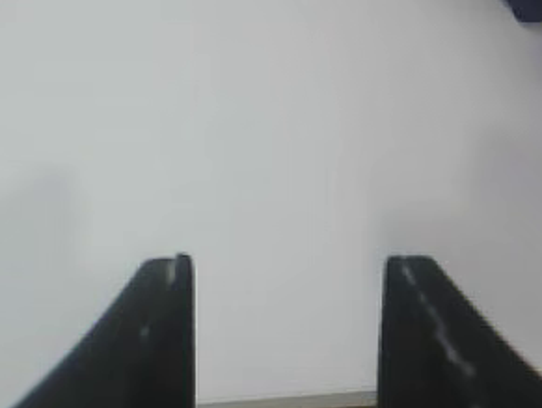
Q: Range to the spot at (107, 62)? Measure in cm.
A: 39.2 centimetres
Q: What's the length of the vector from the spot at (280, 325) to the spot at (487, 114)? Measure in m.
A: 0.126 metres
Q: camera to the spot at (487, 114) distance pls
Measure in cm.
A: 38.1 centimetres
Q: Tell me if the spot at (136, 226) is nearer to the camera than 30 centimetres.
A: No
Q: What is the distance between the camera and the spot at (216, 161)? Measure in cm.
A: 36.9 centimetres
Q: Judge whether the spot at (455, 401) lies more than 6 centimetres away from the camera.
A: Yes
